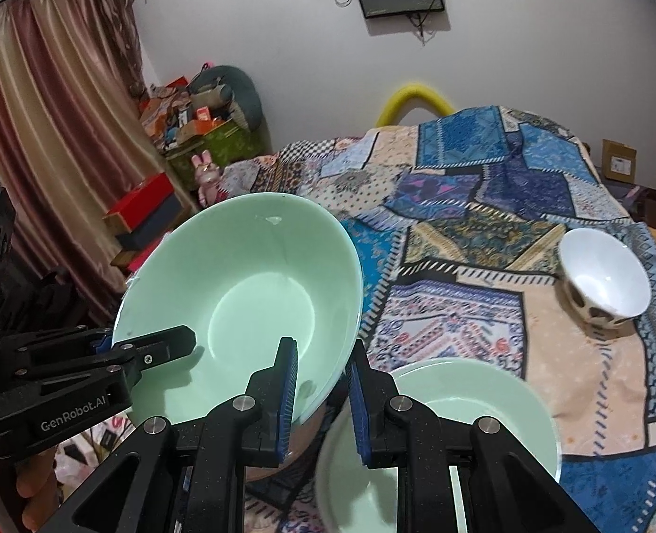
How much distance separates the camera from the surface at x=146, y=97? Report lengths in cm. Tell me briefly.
152.6 cm, roughly.

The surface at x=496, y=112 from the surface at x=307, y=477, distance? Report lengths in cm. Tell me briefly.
Roughly 87.1 cm.

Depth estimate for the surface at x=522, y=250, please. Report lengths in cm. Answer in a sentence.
The surface at x=522, y=250 sits about 31.9 cm away.

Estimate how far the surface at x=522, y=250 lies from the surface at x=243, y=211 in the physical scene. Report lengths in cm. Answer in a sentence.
It's about 34.0 cm.

